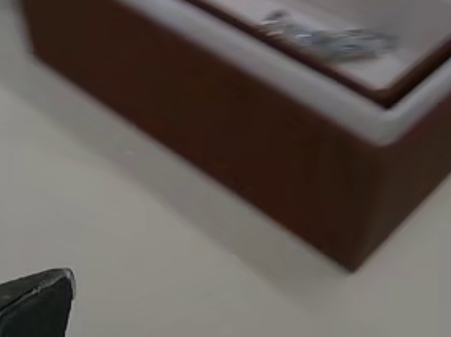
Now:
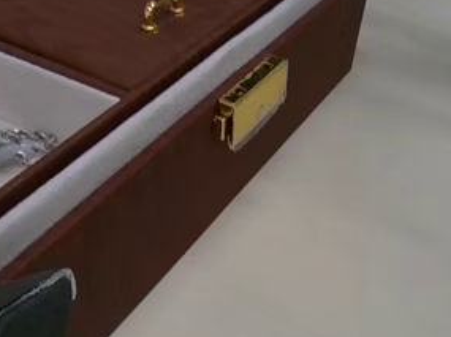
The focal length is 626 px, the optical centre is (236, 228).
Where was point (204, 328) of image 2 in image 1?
out of view
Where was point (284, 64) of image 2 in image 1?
out of view
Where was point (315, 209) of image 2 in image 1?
out of view
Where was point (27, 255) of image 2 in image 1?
[430, 117]
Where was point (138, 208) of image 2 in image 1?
out of view
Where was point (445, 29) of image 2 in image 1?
out of view
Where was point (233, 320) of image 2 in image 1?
out of view
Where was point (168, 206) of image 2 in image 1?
out of view
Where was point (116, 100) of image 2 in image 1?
out of view
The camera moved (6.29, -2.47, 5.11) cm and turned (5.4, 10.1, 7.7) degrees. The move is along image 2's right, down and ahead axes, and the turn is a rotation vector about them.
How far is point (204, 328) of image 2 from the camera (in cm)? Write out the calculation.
Match in image 1: out of view, so can't triangulate
Depth: about 18.3 cm
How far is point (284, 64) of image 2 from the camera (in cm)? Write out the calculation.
Match in image 1: out of view, so can't triangulate
Depth: about 20.1 cm
